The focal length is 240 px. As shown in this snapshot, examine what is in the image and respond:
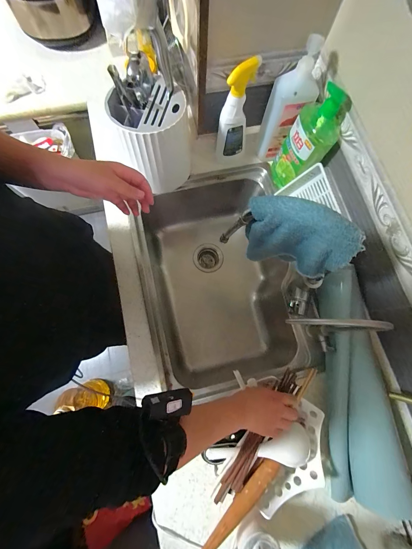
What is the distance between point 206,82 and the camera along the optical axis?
21.42 inches

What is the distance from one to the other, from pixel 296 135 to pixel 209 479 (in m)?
0.816

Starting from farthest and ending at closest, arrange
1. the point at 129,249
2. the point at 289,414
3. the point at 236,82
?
1. the point at 129,249
2. the point at 236,82
3. the point at 289,414

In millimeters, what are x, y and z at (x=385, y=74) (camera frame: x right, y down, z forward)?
(316, -354, 433)

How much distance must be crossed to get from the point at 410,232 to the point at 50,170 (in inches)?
23.78

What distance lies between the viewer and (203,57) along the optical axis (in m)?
0.490

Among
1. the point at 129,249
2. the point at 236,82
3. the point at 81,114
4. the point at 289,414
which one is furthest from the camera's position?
the point at 81,114

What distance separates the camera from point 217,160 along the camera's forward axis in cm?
71.3

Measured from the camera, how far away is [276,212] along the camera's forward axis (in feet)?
1.172

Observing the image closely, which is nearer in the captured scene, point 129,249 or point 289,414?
point 289,414

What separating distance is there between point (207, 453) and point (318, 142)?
2.290 ft

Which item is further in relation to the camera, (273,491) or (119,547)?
(119,547)

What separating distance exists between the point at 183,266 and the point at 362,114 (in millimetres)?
722

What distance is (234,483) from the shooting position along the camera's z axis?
0.456 m

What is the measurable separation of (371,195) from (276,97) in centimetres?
30.5

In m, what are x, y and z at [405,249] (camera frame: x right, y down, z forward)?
(0.372, -0.047, 0.461)

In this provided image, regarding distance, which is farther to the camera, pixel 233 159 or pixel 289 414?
pixel 233 159

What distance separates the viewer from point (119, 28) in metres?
0.525

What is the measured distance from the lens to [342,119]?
527 mm

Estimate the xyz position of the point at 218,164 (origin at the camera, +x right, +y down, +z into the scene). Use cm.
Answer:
(3.4, -32.3, 71.8)

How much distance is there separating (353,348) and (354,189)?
0.364 m

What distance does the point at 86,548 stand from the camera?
0.830 meters

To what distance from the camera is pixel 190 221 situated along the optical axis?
84.4cm
